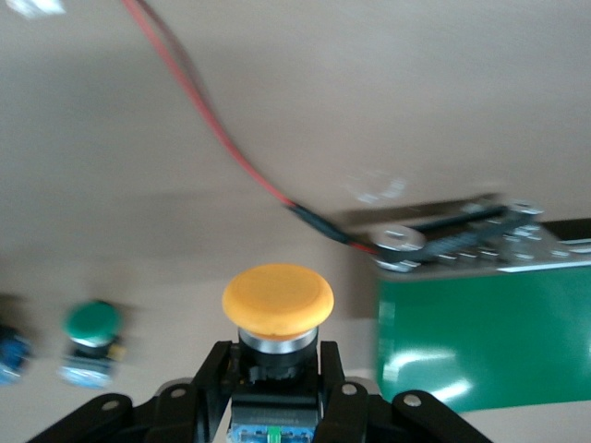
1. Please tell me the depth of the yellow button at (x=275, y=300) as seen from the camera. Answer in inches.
5 inches
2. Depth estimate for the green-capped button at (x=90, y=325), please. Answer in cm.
29 centimetres
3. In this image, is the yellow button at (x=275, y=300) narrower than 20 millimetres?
no
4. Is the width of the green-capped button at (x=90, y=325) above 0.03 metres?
yes
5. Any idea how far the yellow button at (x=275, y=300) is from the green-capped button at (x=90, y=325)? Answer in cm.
24 centimetres
